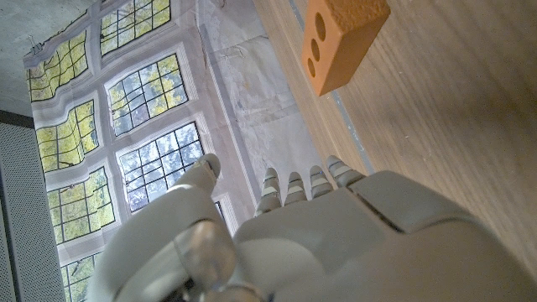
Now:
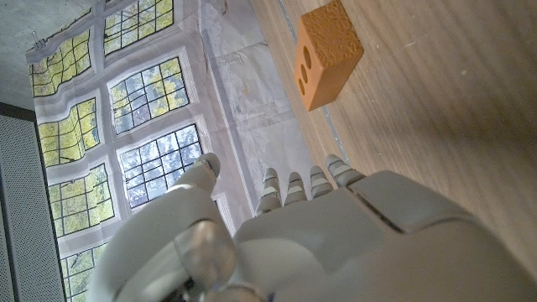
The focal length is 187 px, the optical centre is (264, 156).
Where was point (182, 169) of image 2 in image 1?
[183, 169]
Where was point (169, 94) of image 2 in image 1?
[168, 92]
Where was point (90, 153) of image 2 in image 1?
[89, 157]
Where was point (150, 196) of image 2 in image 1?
[151, 199]
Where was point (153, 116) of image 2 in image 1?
[152, 115]
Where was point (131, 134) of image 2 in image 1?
[130, 135]
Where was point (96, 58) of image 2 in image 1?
[92, 59]
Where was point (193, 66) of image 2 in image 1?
[191, 62]
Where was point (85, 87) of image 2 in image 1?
[82, 89]
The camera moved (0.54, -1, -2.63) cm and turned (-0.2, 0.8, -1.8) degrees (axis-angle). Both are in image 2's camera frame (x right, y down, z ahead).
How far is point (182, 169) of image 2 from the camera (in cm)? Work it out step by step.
In image 1: (183, 169)
Lens distortion: small
Corrected for the turn = (183, 169) rotated by (0.2, -0.8, 1.8) degrees = (180, 166)
Shift in y = 166 − 169 = -3 px, too small to triangulate
Estimated depth ≈ 56.1 cm
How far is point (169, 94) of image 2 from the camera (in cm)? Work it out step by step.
In image 1: (168, 92)
Lens distortion: small, but non-square pixels can throw off triangulation
Estimated depth ≈ 60.0 cm
